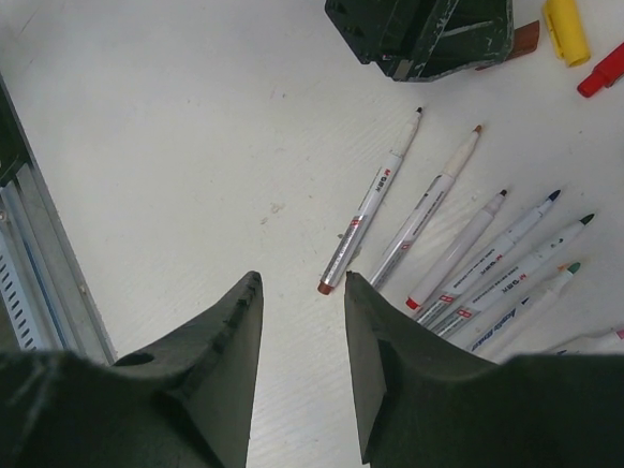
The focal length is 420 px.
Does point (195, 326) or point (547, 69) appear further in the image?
point (547, 69)

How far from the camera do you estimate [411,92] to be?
26.1cm

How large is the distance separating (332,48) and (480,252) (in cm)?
16.7

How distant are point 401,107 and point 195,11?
19.7cm

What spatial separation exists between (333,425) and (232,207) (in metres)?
0.170

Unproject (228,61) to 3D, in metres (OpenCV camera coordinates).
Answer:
(-0.065, -0.134, 0.322)

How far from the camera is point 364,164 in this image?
0.896 feet

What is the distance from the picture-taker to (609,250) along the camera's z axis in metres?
0.215

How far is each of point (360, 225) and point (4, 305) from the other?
41.3 cm

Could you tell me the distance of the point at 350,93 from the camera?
0.913 feet

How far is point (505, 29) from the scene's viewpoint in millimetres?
203

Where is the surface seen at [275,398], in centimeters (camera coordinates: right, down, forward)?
(-2.6, 11.7, 29.6)

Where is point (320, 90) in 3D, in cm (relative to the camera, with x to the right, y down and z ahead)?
(0.6, -9.9, 28.8)

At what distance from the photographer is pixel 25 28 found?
43.6 cm

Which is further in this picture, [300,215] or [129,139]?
[129,139]

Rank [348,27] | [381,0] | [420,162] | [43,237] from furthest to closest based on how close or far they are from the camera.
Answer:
[43,237]
[420,162]
[348,27]
[381,0]

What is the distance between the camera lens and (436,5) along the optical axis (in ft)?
0.525

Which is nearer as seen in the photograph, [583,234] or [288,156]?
[583,234]

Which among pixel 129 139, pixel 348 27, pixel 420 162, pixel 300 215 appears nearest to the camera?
pixel 348 27

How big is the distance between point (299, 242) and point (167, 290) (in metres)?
0.127

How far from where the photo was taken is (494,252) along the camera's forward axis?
23.1cm

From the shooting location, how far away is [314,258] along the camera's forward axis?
0.939ft

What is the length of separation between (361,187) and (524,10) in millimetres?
136
